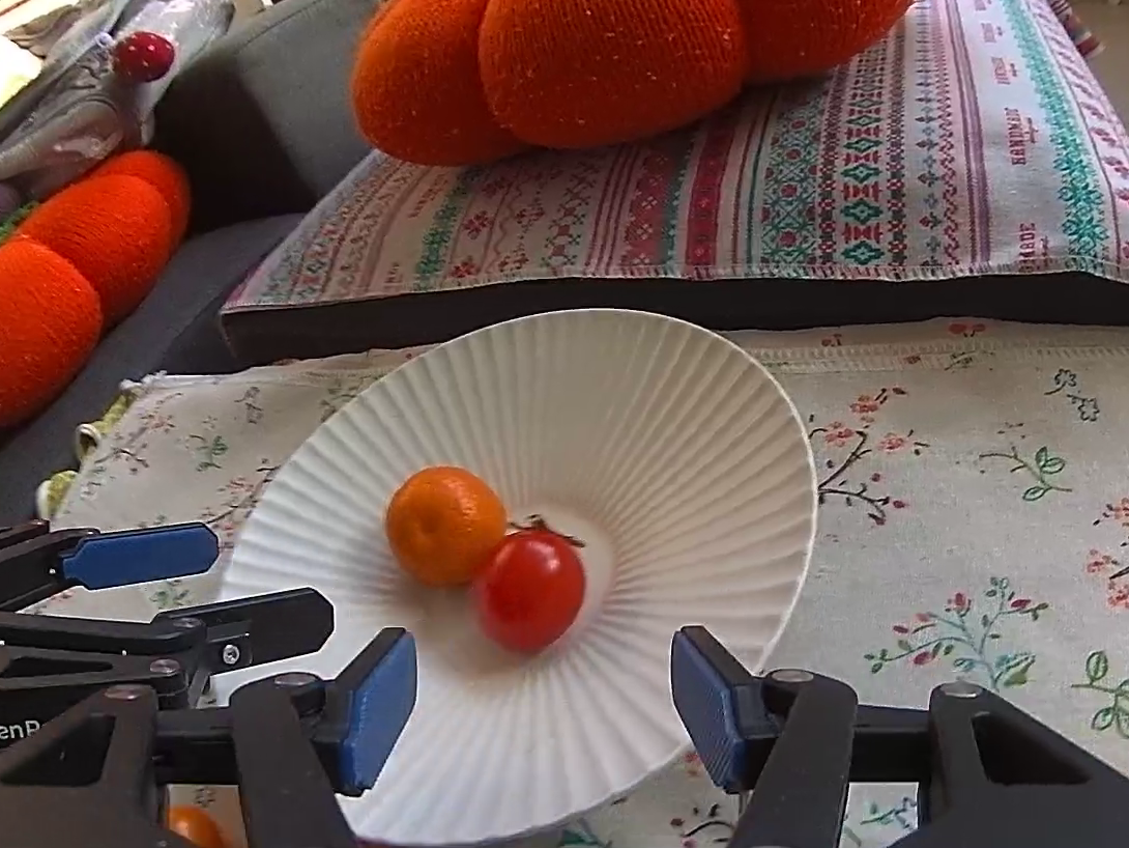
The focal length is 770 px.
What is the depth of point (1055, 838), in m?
0.052
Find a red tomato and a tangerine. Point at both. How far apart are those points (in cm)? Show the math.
Red tomato: at (527, 594), depth ≈ 23.6 cm
Tangerine: at (446, 519), depth ≈ 25.7 cm
Gap across the image ≈ 3.5 cm
Depth gap = 25.7 − 23.6 = 2.1 cm
Straight-line distance = √(gap across the image² + depth gap²) = √(3.5² + 2.1²) = 4.1 cm
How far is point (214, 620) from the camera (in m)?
0.190
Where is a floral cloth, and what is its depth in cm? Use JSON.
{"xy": [1120, 529], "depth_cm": 19.7}
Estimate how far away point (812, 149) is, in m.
0.300
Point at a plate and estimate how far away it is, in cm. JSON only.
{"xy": [654, 445], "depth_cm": 27.1}
